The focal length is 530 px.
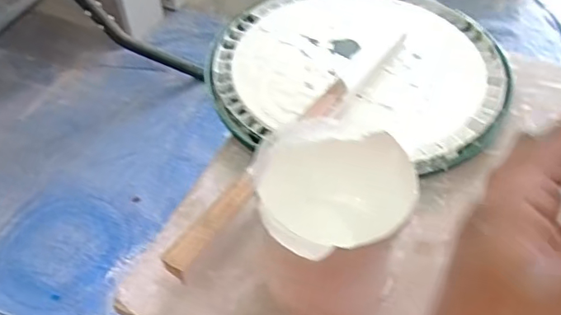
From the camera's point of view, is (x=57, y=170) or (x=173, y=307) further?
(x=57, y=170)

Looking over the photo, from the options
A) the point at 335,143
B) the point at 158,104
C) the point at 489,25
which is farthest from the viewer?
the point at 489,25

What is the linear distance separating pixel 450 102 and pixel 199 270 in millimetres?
279

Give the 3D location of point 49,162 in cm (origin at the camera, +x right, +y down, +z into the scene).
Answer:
(-51.1, 1.2, 116.6)

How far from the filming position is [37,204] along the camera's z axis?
3.588 feet

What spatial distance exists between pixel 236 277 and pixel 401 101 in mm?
230

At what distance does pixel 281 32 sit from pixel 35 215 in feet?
2.47

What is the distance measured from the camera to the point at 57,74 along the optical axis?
1364mm

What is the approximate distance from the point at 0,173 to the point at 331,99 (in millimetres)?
947

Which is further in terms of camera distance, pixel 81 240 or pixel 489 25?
pixel 489 25

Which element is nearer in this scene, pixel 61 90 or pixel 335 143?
pixel 335 143

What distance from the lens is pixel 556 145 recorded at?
21.3cm

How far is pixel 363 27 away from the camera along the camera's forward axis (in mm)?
573

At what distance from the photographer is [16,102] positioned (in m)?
1.31

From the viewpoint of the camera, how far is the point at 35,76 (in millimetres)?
1357

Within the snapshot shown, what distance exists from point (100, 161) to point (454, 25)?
2.785ft

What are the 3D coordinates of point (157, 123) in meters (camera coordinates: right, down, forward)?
(-0.289, -0.081, 1.243)

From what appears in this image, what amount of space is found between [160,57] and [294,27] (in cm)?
78.1

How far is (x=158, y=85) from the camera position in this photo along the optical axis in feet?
4.36

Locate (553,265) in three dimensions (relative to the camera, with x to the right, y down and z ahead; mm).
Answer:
(93, 37, 179)

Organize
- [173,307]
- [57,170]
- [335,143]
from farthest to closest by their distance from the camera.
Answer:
[57,170] → [173,307] → [335,143]

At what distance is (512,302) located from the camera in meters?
0.17

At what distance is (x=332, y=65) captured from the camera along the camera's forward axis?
1.750 feet
